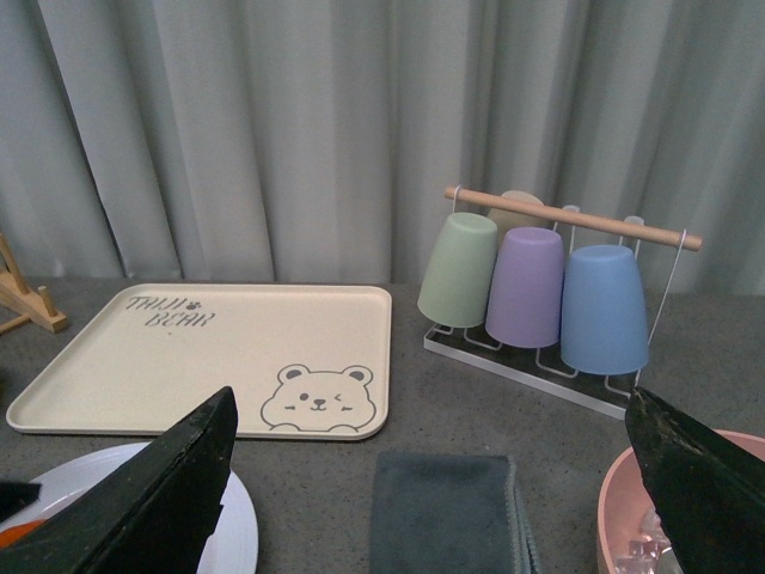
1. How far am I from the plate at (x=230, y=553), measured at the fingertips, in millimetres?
approx 310 millimetres
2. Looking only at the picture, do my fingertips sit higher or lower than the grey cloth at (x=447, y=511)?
In the picture, the fingertips appear higher than the grey cloth at (x=447, y=511).
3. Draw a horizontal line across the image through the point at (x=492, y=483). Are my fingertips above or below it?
The fingertips appear above the point at (x=492, y=483) in the image.
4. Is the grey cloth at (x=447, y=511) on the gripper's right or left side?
That's right.
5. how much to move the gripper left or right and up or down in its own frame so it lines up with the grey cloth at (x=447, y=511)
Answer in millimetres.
Move 43 millimetres to the right and 273 millimetres down.
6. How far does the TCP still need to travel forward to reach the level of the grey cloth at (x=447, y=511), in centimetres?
16.6 centimetres in the pointing direction.
